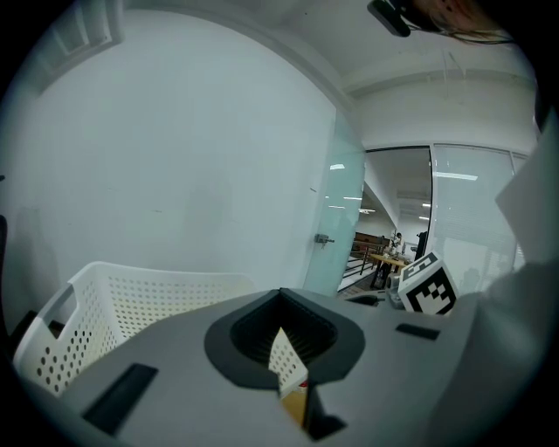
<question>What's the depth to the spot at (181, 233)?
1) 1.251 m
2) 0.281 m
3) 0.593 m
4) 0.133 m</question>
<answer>3</answer>
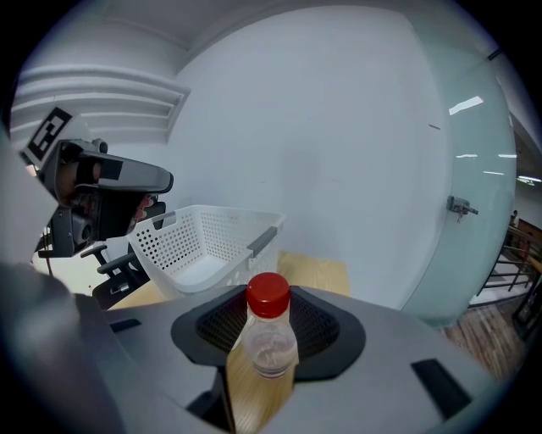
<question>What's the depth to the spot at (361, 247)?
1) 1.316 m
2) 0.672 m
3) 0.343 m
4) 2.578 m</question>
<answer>2</answer>
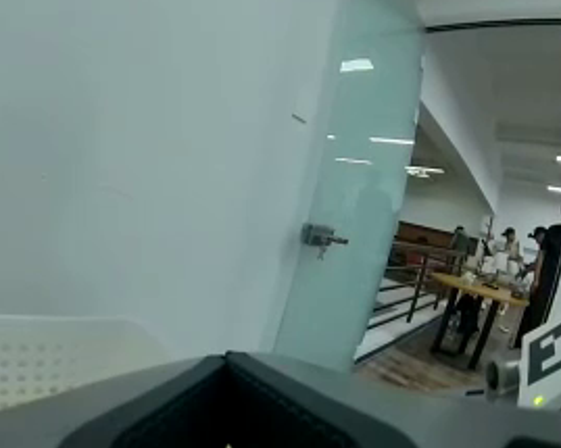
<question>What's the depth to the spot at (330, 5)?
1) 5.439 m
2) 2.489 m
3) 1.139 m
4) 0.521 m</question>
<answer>3</answer>
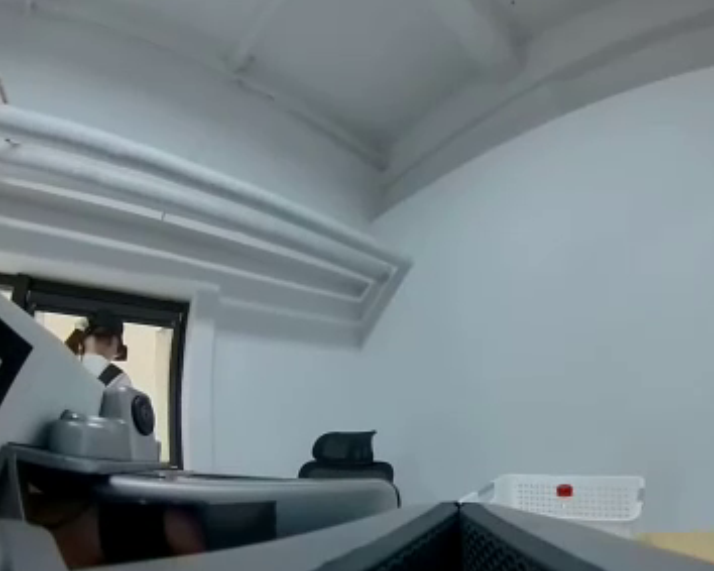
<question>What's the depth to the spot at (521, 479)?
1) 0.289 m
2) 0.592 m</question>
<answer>2</answer>
